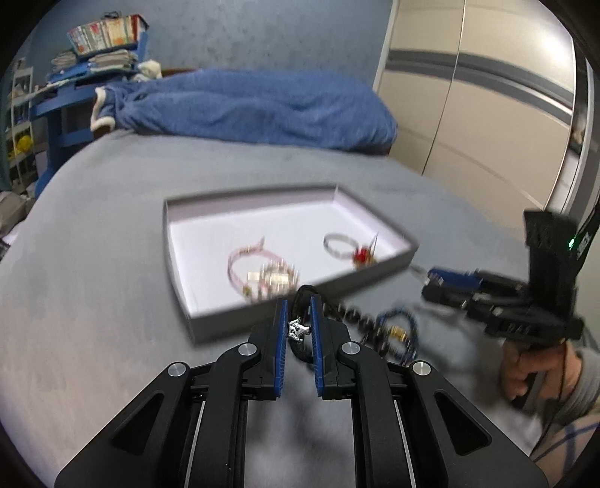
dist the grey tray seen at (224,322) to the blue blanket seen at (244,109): 891 mm.
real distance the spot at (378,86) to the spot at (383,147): 1216 mm.
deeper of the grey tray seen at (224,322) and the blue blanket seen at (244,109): The blue blanket.
